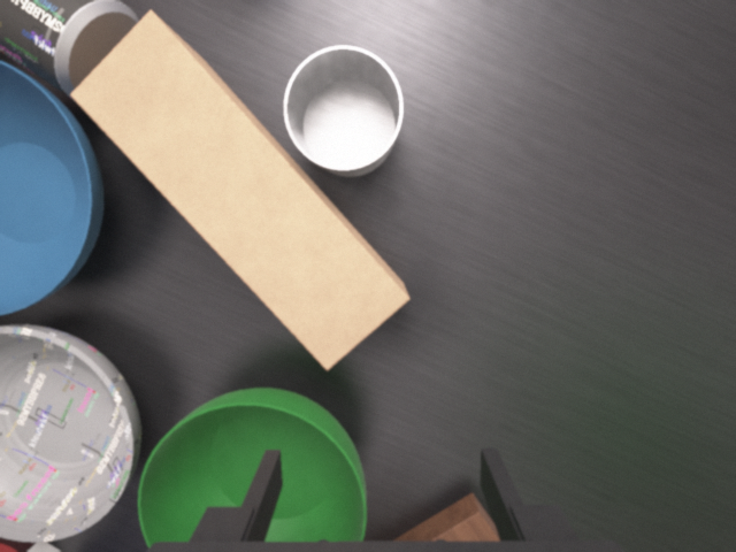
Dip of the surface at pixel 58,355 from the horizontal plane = 26 degrees
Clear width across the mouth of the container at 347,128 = 65 millimeters
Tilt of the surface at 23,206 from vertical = 90 degrees
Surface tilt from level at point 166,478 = 76 degrees
